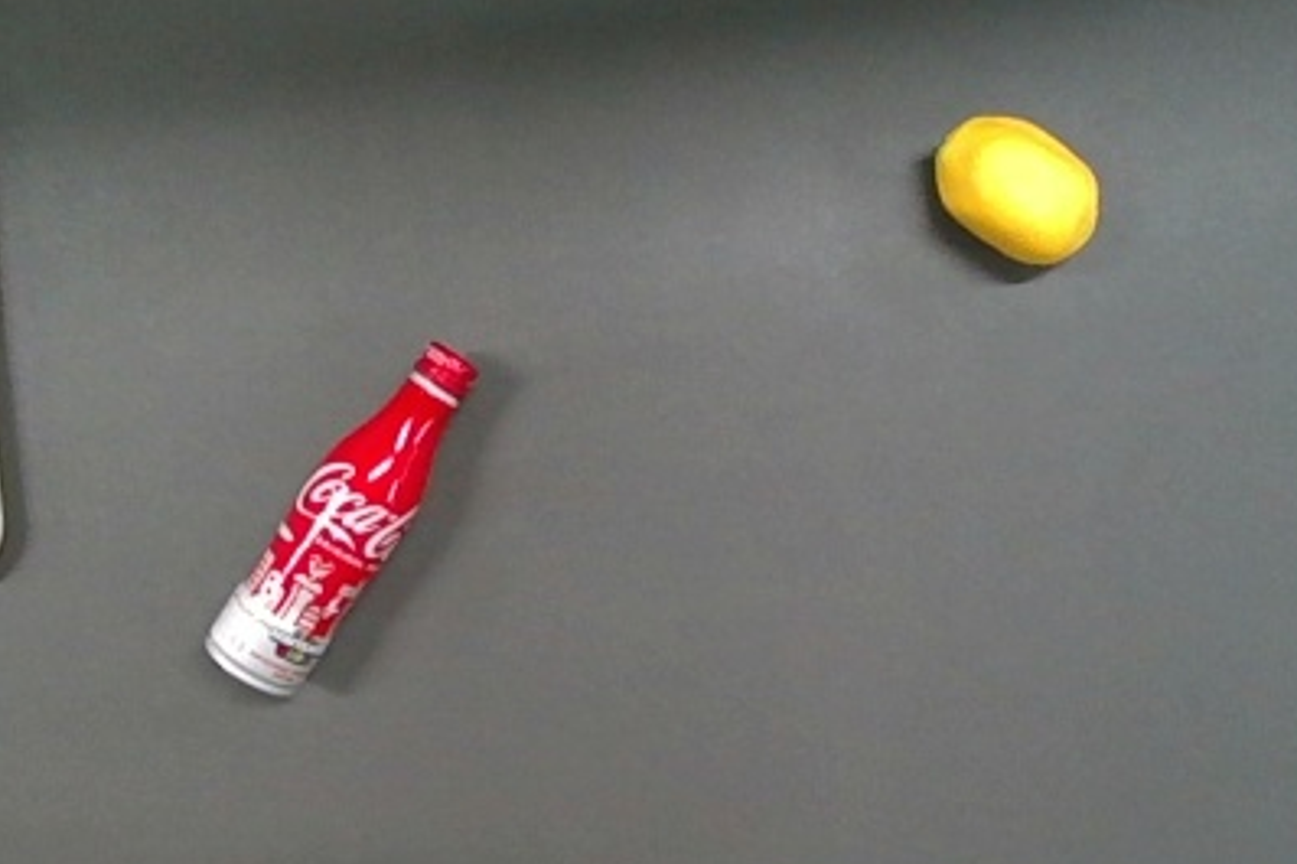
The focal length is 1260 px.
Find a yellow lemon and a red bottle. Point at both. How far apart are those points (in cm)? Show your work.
Yellow lemon: pixel (1018, 190), depth ~ 57.9 cm
Red bottle: pixel (343, 523), depth ~ 59.7 cm
Difference across the image ~ 35.0 cm
Depth difference = 59.7 - 57.9 = 1.8 cm
Distance = sqrt(difference across the image**2 + depth difference**2) = sqrt(35.0**2 + 1.8**2) = 35.0 cm
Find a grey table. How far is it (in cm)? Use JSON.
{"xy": [826, 728], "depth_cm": 65.5}
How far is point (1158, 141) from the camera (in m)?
0.613
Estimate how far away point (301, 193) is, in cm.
63.0
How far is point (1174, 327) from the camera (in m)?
0.624
